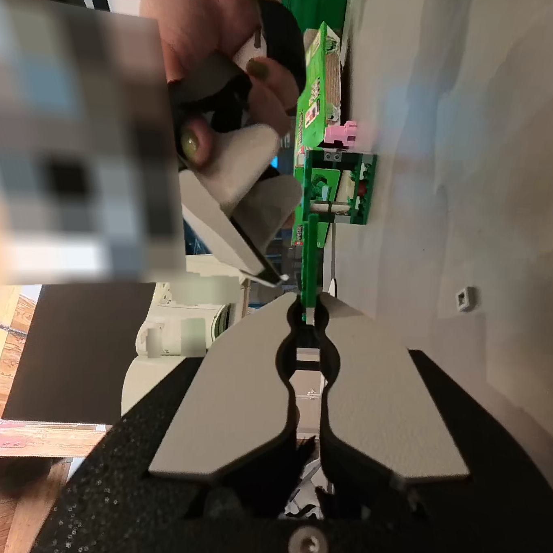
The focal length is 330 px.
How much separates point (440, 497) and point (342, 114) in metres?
0.613

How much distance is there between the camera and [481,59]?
139 mm

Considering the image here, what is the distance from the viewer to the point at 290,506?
445 millimetres

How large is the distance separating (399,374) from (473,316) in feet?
0.195

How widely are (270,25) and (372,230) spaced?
0.170 metres

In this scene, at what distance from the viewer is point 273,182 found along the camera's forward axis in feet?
0.685

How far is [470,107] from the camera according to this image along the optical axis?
0.472 ft

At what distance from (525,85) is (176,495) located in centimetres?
15.0

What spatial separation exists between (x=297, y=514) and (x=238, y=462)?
49.8cm

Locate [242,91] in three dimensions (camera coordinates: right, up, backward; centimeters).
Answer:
(-1.5, 8.6, -17.2)

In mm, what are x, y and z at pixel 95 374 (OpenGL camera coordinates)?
(-319, -180, -596)

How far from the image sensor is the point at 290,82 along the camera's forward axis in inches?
7.92

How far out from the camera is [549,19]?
0.101 m

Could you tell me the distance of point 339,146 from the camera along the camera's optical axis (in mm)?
516

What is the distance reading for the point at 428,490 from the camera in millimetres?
54

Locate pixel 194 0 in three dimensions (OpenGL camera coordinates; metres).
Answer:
(-0.040, 0.137, -0.192)

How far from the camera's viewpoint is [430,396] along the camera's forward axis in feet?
0.244
